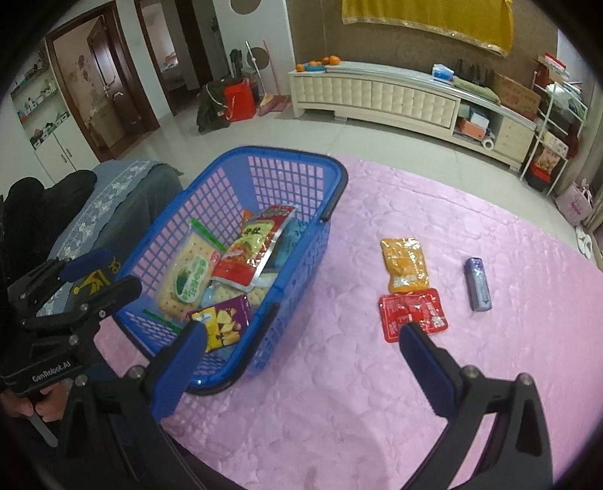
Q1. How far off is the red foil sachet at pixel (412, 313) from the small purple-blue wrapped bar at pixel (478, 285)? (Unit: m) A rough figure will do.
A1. 0.11 meters.

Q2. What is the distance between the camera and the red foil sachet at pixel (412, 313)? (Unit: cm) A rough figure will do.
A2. 25 centimeters.

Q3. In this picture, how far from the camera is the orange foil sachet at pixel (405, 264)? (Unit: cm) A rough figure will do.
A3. 29 centimeters.

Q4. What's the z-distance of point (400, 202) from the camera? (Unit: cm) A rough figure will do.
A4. 36 centimeters.

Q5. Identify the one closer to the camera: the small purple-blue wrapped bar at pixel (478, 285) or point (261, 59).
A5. The small purple-blue wrapped bar at pixel (478, 285).

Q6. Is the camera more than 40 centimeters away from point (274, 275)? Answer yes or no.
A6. No.

